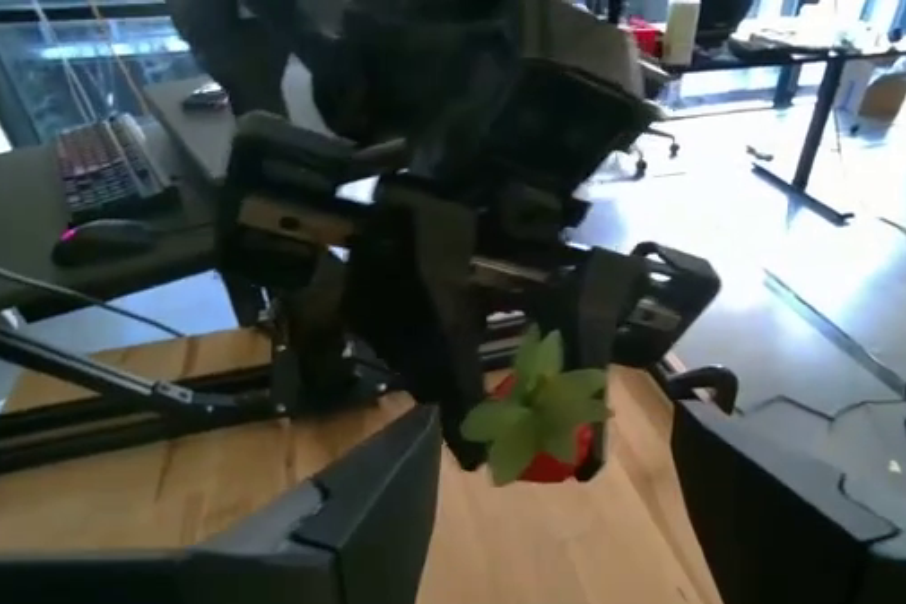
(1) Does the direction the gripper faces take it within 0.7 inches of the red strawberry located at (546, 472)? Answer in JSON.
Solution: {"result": false}
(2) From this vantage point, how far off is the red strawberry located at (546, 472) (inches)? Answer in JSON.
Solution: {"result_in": 6}
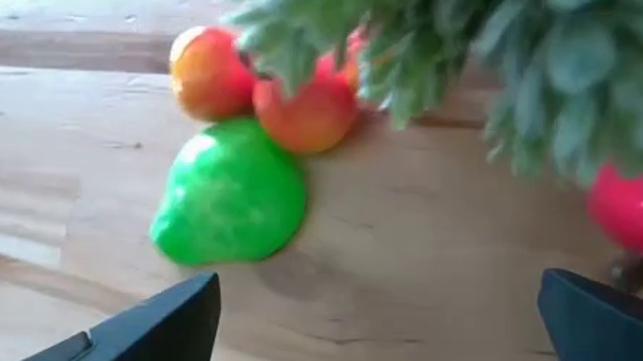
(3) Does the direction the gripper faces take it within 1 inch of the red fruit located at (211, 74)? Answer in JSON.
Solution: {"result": false}
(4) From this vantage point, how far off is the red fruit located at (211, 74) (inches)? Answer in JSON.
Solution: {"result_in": 6}
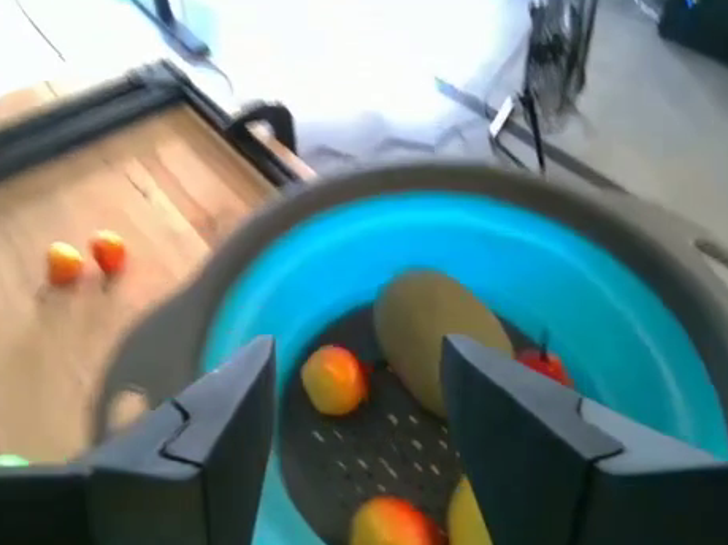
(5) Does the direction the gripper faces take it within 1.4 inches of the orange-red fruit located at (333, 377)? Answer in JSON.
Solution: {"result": false}
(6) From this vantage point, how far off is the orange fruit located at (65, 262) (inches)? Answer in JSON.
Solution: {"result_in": 18}
